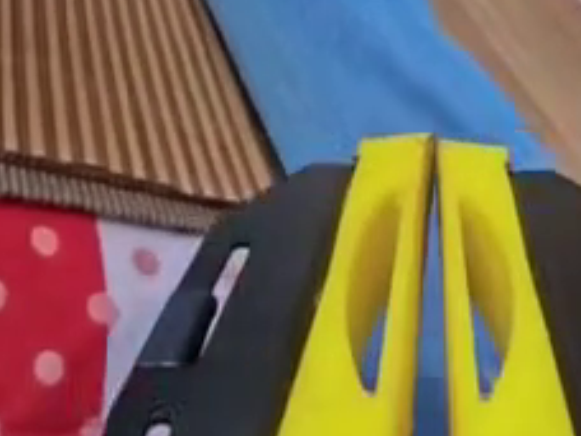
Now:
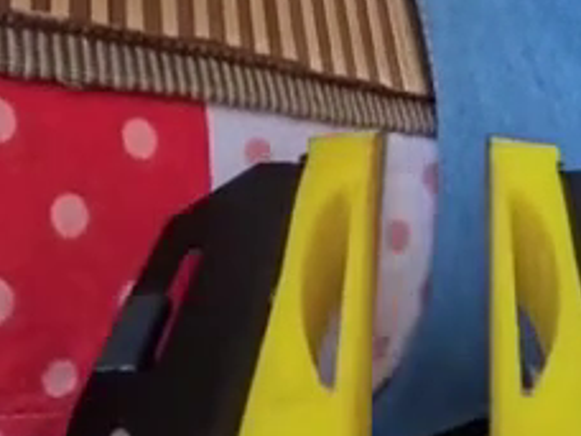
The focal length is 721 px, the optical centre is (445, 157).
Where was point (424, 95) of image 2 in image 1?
hidden
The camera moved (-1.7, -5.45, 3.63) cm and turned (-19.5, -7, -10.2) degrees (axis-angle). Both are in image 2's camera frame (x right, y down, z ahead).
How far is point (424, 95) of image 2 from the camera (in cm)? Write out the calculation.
Match in image 1: hidden, so can't triangulate
Depth by eye: about 21.9 cm
